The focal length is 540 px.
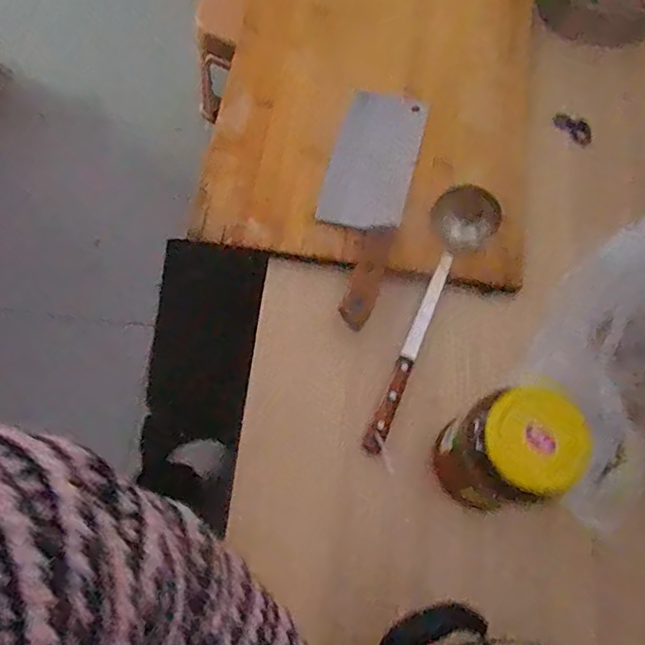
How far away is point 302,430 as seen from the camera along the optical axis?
53.5 cm

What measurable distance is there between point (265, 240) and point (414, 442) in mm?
262

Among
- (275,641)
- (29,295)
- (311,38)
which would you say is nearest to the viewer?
(275,641)

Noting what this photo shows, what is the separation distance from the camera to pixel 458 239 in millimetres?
564

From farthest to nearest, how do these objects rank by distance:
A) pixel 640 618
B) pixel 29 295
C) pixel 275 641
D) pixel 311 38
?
pixel 29 295, pixel 311 38, pixel 640 618, pixel 275 641

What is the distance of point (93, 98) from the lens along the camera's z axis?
164.8 cm

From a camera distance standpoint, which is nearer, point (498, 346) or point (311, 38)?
point (498, 346)

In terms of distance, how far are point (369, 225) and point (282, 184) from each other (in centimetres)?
11.2

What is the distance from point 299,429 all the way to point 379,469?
8.7 cm

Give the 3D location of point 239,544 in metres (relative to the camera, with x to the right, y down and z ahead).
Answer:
(-0.078, 0.211, 0.510)

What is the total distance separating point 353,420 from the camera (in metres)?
0.535

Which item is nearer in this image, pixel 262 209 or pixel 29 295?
pixel 262 209

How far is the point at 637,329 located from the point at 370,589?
349mm

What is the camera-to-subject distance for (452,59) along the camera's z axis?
27.29 inches

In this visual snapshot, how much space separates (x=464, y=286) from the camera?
577mm

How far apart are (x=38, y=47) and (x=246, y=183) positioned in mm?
1278

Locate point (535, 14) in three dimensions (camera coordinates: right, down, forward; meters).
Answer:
(0.282, -0.408, 0.713)

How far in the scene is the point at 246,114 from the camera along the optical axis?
63.0 cm

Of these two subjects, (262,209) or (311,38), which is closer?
(262,209)

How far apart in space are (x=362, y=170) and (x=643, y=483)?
16.23 inches

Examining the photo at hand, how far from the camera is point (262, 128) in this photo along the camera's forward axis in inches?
24.65

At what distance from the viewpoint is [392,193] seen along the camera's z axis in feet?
1.906

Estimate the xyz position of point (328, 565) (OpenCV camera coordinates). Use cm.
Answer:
(0.6, 22.7, 50.3)
